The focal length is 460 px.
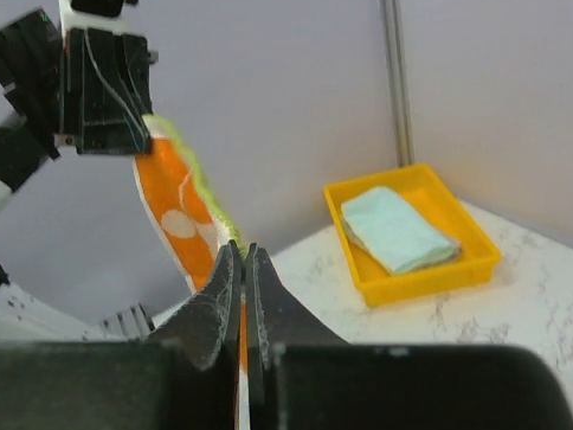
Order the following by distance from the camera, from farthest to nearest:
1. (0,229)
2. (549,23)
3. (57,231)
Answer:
(57,231)
(0,229)
(549,23)

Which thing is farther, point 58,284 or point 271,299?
point 58,284

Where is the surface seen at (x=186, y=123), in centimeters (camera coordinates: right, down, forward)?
(-19.4, -17.7, 87.9)

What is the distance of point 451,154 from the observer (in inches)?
41.00

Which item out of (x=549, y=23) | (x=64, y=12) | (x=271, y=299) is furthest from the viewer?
(x=549, y=23)

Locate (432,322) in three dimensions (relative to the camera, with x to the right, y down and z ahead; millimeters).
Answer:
(238, 175, 783)

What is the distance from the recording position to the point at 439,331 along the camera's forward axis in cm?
76.6

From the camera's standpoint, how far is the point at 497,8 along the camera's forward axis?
78.5 centimetres

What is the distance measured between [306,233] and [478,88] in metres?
0.488

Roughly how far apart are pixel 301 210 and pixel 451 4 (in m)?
0.526

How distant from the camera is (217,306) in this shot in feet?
0.310

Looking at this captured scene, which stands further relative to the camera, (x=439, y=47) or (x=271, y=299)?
(x=439, y=47)

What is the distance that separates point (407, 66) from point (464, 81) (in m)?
0.156

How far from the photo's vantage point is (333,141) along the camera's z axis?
42.14 inches

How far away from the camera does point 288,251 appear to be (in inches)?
40.49

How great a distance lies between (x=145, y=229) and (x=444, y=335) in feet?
1.909

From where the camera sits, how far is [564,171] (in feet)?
2.693

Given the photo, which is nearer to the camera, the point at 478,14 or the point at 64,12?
the point at 64,12

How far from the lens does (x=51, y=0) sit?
0.688 meters

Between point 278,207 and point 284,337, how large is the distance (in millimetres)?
986

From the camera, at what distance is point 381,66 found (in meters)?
1.054

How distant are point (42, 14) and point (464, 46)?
750 millimetres

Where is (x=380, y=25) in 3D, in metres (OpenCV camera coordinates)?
(0.205, -0.415, 1.008)
